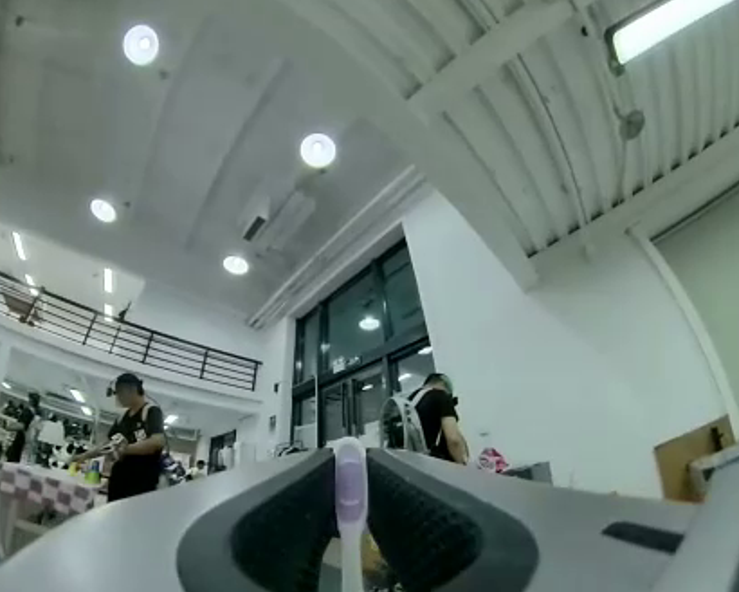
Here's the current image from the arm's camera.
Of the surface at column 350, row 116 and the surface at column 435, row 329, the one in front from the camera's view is the surface at column 435, row 329.
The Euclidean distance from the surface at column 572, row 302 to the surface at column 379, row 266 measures 3.44 m.
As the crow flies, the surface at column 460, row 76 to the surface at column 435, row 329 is 2.59 m.
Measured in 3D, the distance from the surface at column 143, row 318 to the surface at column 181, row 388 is 1.81 m.
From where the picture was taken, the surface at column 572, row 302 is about 2.24 m away.
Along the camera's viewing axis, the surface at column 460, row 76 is 1.23 m out.
